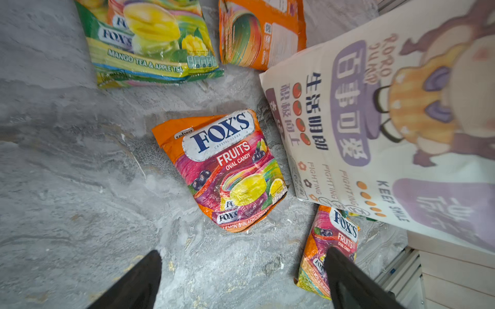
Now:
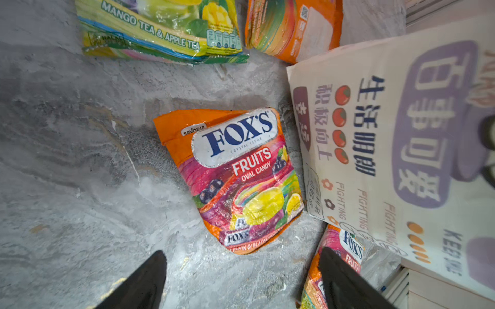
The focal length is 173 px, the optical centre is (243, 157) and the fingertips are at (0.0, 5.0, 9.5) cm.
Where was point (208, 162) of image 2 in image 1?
[196, 157]
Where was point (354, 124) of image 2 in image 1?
[307, 111]
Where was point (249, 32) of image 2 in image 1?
[223, 52]
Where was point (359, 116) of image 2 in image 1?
[308, 104]
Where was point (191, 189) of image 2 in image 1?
[186, 180]
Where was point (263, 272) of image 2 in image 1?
[259, 251]
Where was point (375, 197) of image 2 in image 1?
[333, 168]
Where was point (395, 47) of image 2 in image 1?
[325, 50]
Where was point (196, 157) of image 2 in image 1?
[187, 154]
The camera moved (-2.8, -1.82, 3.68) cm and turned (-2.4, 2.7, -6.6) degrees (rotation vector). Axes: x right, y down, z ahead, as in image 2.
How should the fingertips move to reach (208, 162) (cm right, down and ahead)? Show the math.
In image 1: (196, 157)
Lens distortion: small
Without the rotation = (196, 157) rotated by (2.4, -2.7, 6.6) degrees = (188, 144)
Parallax in x = 188 − 208 = -20 px
Pixels from centre = 188 − 243 = -55 px
Depth = (focal length × move right − pixels from centre × move ahead) / parallax = (173 × (-2.8) − (-55) × 3.68) / (-20) = (-484.4 − (-202.4)) / (-20) = -282 / (-20) = 14.1 cm
Right of the camera = (x − centre x) × depth / focal length = (208 − 243) × 14.1 / 173 = -2.9 cm
Down from the camera = (y − centre y) × depth / focal length = (162 − 157) × 14.1 / 173 = 0.4 cm
From the fingertips = (right, down, depth) − fingertips = (-2.9, 0.4, 14.1) − (0.0, 5.0, 9.5) = (-2.9, -4.6, 4.6) cm
Between the fingers? no
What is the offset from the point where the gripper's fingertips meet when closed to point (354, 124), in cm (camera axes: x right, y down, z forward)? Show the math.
In image 1: (307, 111)
Lens distortion: small
Without the rotation = (307, 111) rotated by (2.4, -2.7, 6.6) degrees = (304, 111)
Parallax in x = 304 − 354 = -50 px
Pixels from centre = 304 − 243 = 61 px
Depth = (focal length × move right − pixels from centre × move ahead) / parallax = (173 × (-2.8) − 61 × 3.68) / (-50) = (-484.4 − 224.48) / (-50) = -708.88 / (-50) = 14.2 cm
Right of the camera = (x − centre x) × depth / focal length = (354 − 243) × 14.2 / 173 = 9.1 cm
Down from the camera = (y − centre y) × depth / focal length = (124 − 157) × 14.2 / 173 = -2.7 cm
From the fingertips = (right, down, depth) − fingertips = (9.1, -2.7, 14.2) − (0.0, 5.0, 9.5) = (9.1, -7.7, 4.7) cm
Between the fingers? no
